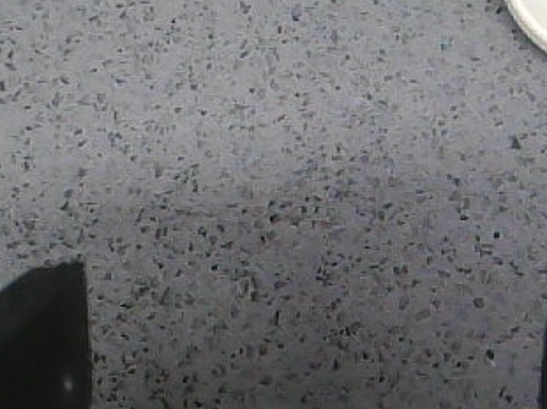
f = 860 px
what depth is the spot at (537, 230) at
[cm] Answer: Approx. 24.0 cm.
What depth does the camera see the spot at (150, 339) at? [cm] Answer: Approx. 23.3 cm.
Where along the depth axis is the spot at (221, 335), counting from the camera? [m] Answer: Approx. 0.233 m.
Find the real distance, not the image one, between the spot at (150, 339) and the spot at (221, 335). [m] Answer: Approx. 0.018 m.
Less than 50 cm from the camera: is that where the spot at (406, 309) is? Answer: Yes.
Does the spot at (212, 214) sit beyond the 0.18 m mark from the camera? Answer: Yes.
